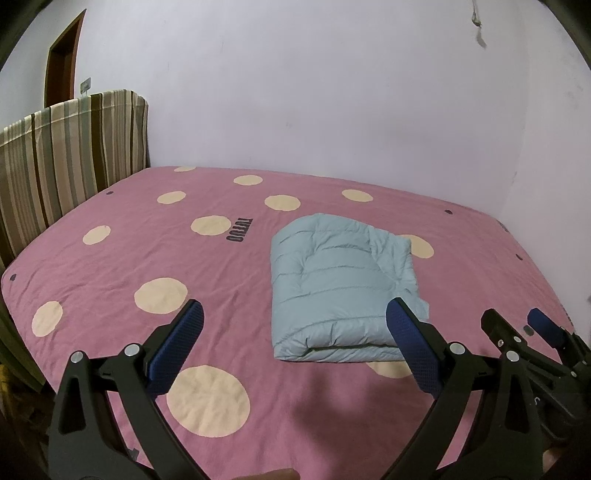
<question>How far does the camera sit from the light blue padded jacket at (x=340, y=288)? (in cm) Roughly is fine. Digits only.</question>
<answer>29</answer>
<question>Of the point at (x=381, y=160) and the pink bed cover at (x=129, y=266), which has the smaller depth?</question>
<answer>pink bed cover at (x=129, y=266)</answer>
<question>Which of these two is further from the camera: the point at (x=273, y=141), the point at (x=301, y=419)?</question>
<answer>point at (x=273, y=141)</answer>
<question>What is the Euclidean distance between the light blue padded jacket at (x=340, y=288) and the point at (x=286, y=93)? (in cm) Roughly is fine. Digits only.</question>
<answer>80</answer>
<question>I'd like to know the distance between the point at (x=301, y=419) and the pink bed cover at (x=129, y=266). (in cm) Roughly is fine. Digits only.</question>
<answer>43</answer>
